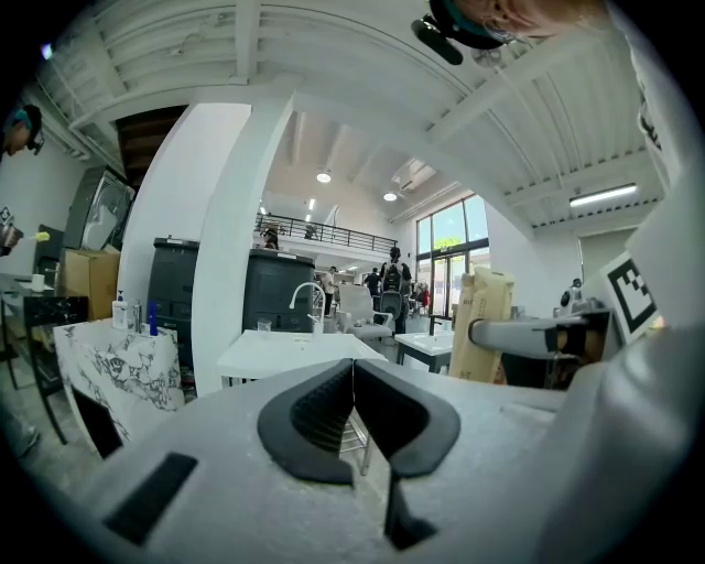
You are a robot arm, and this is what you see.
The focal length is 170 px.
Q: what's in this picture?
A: A fisheye view over a gripper's black fingers into a bright, white-walled workspace with sinks, dark storage containers and several people.
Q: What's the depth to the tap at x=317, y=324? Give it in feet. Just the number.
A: 3.2
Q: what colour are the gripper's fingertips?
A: The gripper's fingertips are black.
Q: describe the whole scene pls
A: This is a large, open indoor space with a white beamed ceiling, a railed mezzanine and tall windows and glass doors at the back. A white table or sink with a curved tap sits ahead of the gripper, with a marble-patterned unit holding bottles to the left and dark containers behind. A few people are around the room, including someone partly visible at the top edge wearing headgear, and a black-and-white square marker is on the right.
